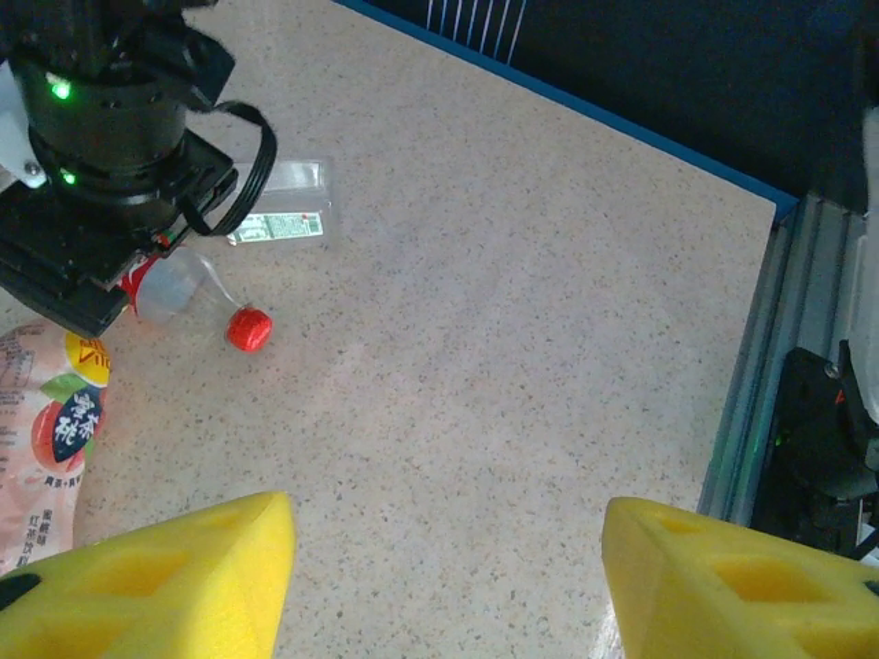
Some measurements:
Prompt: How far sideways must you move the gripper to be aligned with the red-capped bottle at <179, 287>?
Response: Left by 19.1 cm

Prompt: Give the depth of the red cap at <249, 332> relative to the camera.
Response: 37.0 cm

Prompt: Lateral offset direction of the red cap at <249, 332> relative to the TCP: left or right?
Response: Left

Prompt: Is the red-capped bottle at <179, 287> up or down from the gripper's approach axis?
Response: Down

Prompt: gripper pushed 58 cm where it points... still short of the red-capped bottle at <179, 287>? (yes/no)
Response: No

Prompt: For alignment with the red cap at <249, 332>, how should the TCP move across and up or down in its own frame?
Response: Left by 13.8 cm, down by 9.8 cm

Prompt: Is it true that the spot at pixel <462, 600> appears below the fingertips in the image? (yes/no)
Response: Yes

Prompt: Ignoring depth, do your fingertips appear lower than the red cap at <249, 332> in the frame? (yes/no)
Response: Yes

